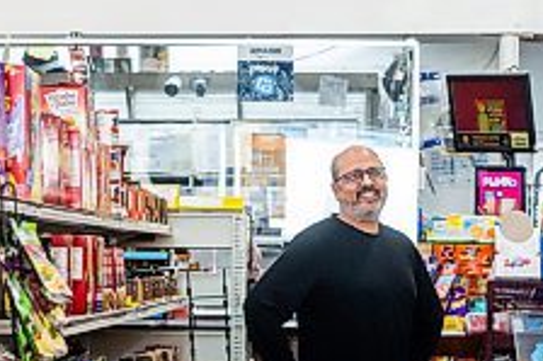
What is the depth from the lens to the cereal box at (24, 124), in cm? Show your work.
Edge pixels: (22, 65), (24, 199)
Actual span parallel to the image plane ≈ 32.8 cm
Apparent span = √((24 - 22)² + (199 - 65)²) = 134 px
Focal length ≈ 1380 px
Distance from the camera = focal length · actual span / apparent span = 1380 · 32.8 / 134 = 337.8 cm
